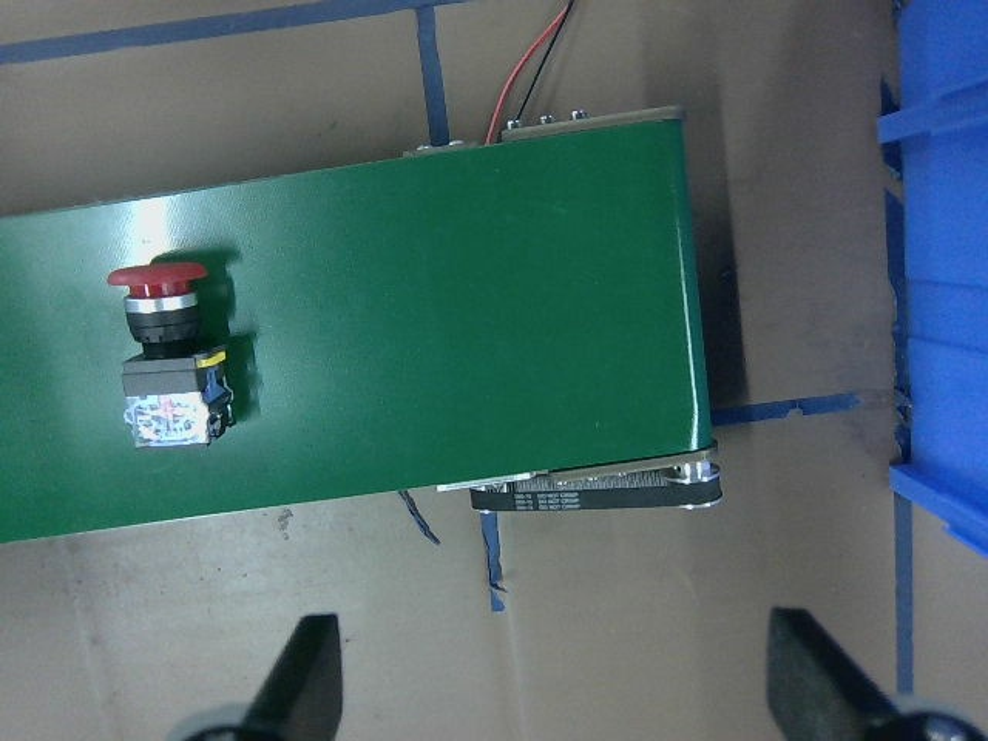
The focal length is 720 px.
vertical distance from gripper axis to the red cap (gripper frame)? (Unit: centimeters)
Answer:
You need 8.0 cm up.
With 9.2 cm more along my pointing direction, would I still be short of the red cap? (Y/N)
Answer:
Y.
how far left or right do the fingers have to go to be in line with the red cap
(Unit: centimeters)
Answer:
15.5 cm to the left.
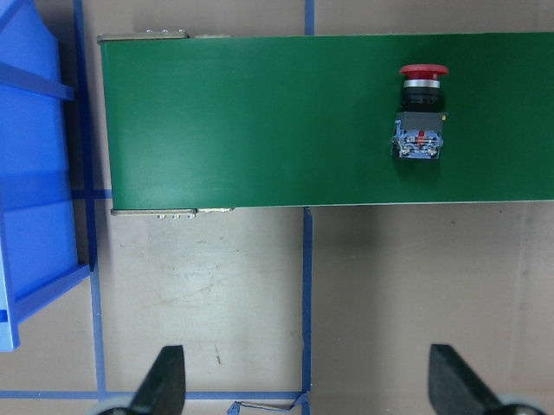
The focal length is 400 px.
vertical distance from gripper axis to the red cap (gripper frame)? (Unit: centimeters)
Answer:
You need 15.4 cm up.
With 30 cm more along my pointing direction, would I still be short of the red cap? (Y/N)
Answer:
N.
how far left or right do the fingers have to go to be in line with the red cap
(Unit: centimeters)
Answer:
10.6 cm to the right.
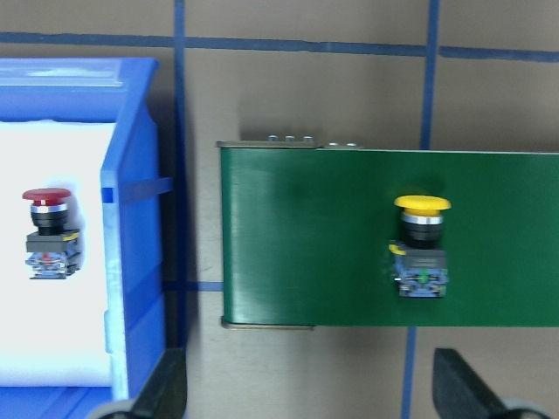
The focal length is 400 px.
vertical distance from gripper axis to the red cap (gripper frame)? (Unit: centimeters)
Answer:
You need 4.9 cm up.
With 40 cm more along my pointing direction, would I still be short of the red cap? (Y/N)
Answer:
N.
how far left or right do the fingers have to go to be in line with the red cap
(Unit: centimeters)
Answer:
21.5 cm to the left.
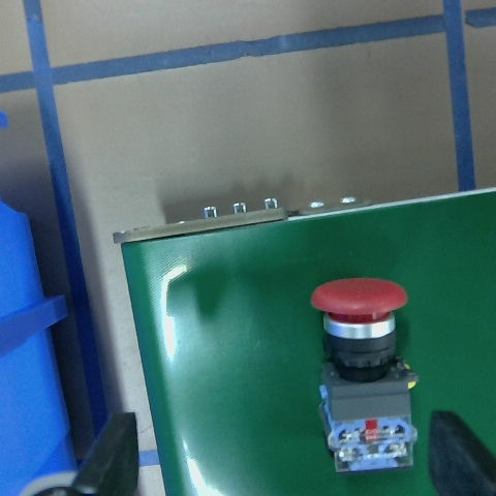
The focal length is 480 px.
vertical distance from gripper axis to the red-capped button (gripper frame)? (Unit: centimeters)
Answer:
You need 3.0 cm up.
With 4 cm more along my pointing direction, would I still be short of the red-capped button? (Y/N)
Answer:
Y.
how far left or right do the fingers have to go to be in line with the red-capped button
(Unit: centimeters)
Answer:
3.5 cm to the right.
